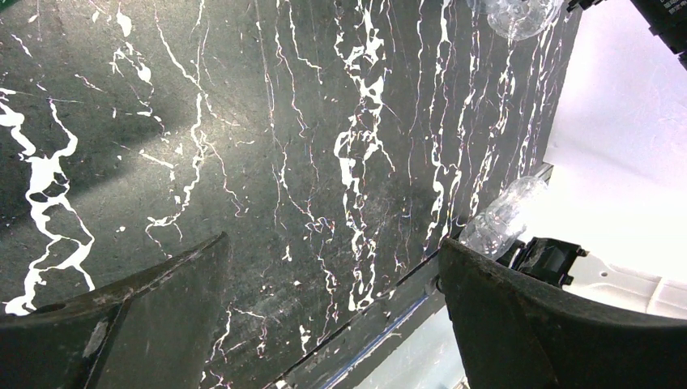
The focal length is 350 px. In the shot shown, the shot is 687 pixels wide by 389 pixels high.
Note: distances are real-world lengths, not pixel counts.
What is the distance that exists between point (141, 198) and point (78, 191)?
0.028 metres

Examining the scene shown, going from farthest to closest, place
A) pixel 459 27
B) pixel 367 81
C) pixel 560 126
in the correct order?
pixel 560 126 → pixel 459 27 → pixel 367 81

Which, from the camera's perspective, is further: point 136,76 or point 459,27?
point 459,27

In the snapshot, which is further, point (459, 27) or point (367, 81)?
point (459, 27)

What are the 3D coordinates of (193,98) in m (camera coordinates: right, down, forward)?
(-0.077, -0.054, 0.187)

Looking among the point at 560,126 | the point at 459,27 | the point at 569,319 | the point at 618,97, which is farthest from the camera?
the point at 560,126

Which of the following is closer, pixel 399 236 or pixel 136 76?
pixel 136 76

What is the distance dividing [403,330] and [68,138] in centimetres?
45.0

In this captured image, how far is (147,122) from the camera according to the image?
176mm

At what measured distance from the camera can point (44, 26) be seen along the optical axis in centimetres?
13.8

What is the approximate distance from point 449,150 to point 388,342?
26.4 cm

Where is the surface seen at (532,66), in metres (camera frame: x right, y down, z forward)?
(0.276, -0.185, 0.490)

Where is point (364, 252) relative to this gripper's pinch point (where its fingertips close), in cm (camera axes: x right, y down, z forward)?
(3.0, 3.6, 20.6)

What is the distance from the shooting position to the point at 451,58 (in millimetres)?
344

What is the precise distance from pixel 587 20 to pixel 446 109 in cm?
39.7

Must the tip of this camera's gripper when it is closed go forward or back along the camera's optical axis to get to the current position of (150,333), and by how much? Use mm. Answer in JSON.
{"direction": "back", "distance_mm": 62}

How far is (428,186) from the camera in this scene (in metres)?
0.401

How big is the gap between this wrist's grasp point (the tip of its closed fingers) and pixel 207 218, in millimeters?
105

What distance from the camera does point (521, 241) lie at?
1.888ft

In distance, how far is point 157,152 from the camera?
18.4 centimetres

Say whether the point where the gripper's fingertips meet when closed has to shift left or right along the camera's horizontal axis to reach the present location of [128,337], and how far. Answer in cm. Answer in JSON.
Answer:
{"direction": "left", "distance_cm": 4.5}

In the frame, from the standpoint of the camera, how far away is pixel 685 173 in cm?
57.2

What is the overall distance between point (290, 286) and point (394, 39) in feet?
0.719

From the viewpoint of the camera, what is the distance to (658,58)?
1.733 feet

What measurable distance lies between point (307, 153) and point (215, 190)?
0.073m

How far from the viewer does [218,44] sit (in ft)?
0.613

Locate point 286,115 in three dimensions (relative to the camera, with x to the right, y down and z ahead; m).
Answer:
(-0.034, -0.055, 0.232)
